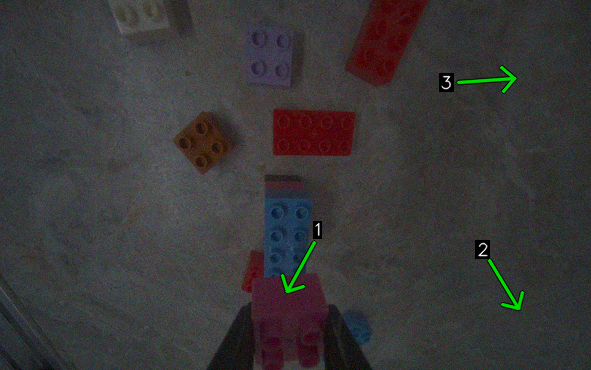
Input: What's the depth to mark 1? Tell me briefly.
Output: 91 millimetres from the camera.
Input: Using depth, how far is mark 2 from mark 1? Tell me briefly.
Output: 392 millimetres or so.
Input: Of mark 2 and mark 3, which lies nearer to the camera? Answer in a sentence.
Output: Mark 3 is closer to the camera.
